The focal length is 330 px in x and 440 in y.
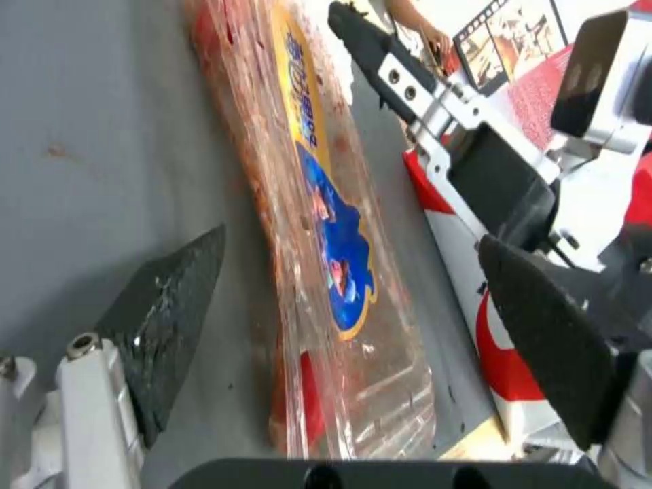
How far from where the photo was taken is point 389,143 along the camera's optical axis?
1.404ft

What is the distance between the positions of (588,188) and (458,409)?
0.584 ft

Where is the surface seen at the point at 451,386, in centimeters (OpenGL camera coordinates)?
(10.7, -9.4, -28.5)

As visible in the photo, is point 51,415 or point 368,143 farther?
point 368,143

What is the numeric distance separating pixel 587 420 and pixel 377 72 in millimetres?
133

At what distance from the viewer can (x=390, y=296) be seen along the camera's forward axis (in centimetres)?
16.8

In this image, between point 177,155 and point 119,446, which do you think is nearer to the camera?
point 119,446

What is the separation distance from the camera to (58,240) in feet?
0.32

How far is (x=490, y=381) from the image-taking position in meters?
0.36

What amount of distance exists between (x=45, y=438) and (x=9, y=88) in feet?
0.28

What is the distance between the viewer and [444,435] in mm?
241

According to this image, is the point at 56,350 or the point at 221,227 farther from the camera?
the point at 221,227

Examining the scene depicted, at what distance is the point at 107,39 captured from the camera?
5.41 inches

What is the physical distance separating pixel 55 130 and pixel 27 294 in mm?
45

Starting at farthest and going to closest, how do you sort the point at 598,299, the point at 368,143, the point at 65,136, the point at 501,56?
the point at 501,56 > the point at 368,143 > the point at 65,136 > the point at 598,299

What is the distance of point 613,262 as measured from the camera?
160 mm

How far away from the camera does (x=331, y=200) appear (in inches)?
6.17

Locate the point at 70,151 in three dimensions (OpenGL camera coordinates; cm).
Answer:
(-8.8, 2.4, -11.0)

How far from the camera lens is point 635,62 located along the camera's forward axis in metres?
0.14

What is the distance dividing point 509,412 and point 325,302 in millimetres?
316

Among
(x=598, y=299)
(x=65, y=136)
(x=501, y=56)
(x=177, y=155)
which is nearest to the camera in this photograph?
(x=598, y=299)

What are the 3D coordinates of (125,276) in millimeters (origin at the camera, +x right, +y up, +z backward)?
(-70, -8, -111)

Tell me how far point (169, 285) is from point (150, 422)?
2.6 centimetres
